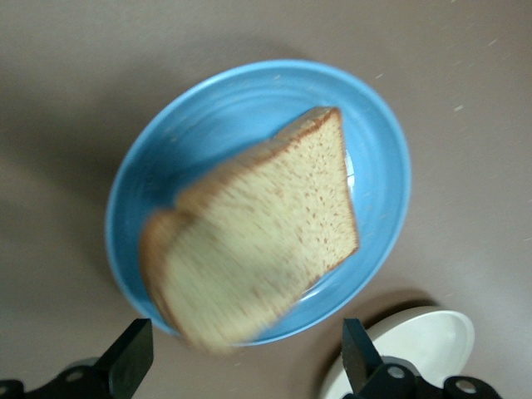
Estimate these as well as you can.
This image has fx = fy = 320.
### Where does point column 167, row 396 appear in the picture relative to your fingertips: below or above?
below

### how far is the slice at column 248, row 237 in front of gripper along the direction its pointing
~0.6 inches

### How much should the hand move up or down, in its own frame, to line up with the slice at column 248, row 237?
up: 1.7 inches

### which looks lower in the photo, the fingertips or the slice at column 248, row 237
the fingertips

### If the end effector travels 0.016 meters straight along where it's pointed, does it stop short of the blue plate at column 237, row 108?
yes

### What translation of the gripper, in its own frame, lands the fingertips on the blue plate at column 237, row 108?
left: 0.3 inches, then up: 4.5 inches, then forward: 1.2 inches

